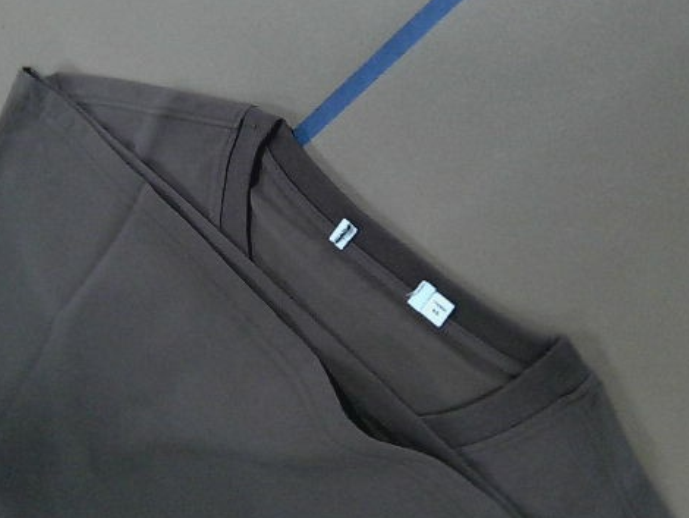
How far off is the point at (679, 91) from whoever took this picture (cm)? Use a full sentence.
The point at (679, 91) lies at roughly 26.2 centimeters from the camera.
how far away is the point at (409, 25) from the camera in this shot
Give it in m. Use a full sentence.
Looking through the camera, the point at (409, 25) is about 0.305 meters away.
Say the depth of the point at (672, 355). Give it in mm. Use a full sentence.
The camera is separated from the point at (672, 355) by 270 millimeters.
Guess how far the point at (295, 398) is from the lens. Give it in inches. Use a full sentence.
In this image, the depth of the point at (295, 398) is roughly 13.2 inches.
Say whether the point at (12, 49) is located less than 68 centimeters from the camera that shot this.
yep
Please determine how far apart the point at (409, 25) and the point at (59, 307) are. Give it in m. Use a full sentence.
The actual distance between the point at (409, 25) and the point at (59, 307) is close to 0.255 meters.
